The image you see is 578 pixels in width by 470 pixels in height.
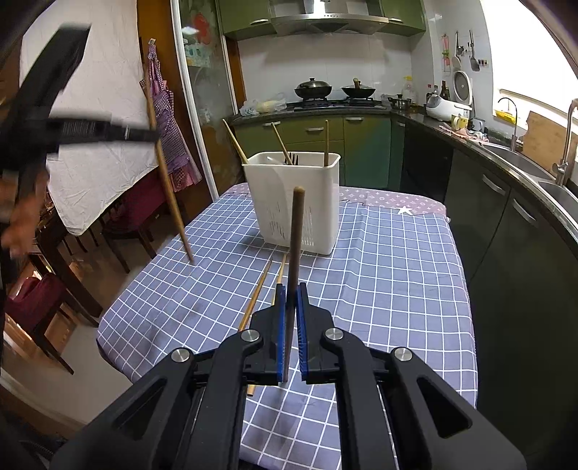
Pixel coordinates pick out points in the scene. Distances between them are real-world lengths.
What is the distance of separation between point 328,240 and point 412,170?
1.29 m

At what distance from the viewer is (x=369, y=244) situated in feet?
1.26

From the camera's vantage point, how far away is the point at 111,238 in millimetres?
1277

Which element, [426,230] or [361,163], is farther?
[361,163]

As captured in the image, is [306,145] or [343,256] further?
[306,145]

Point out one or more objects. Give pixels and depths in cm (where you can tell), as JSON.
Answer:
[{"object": "darker chopstick", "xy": [294, 246]}, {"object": "dark fork", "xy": [294, 159], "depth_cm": 34.8}]

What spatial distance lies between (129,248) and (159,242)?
15.38 inches

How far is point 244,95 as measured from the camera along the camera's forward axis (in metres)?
1.91

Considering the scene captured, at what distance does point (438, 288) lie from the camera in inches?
10.99

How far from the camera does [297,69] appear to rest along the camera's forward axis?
5.654ft

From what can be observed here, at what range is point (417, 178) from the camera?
1.22m

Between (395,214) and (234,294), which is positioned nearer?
(234,294)

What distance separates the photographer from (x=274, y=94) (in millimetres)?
1902

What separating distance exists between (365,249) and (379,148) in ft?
5.30

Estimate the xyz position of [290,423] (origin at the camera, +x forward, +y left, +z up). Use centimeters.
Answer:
(17.6, -0.3, -19.6)

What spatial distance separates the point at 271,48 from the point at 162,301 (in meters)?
2.34

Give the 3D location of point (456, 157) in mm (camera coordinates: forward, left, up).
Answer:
(734, -761, 365)

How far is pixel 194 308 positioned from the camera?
31.8 cm
